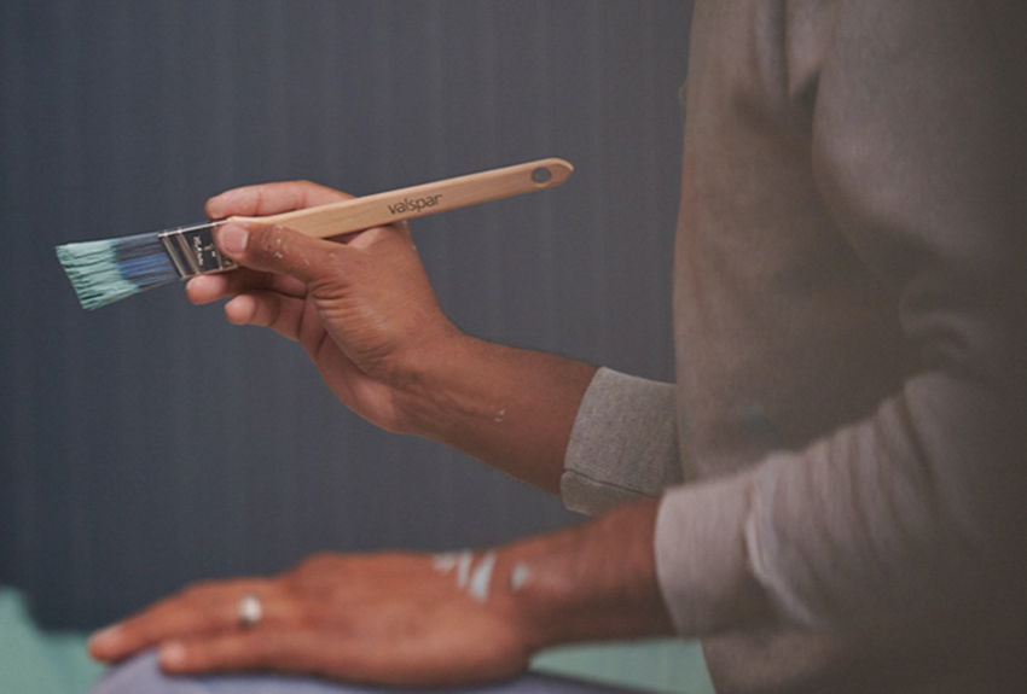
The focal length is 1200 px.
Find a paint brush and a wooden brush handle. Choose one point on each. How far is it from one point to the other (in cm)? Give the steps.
Paint brush: pixel (329, 220), depth ≈ 66.2 cm
Wooden brush handle: pixel (419, 198), depth ≈ 66.5 cm
Gap in the image plane ≈ 5.1 cm
Depth gap = 66.5 - 66.2 = 0.3 cm
Straight-line distance = √(gap in the image plane² + depth gap²) = √(5.1² + 0.3²) = 5.1 cm
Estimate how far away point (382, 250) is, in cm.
67.2
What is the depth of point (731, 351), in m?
0.526
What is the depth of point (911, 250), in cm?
43.4
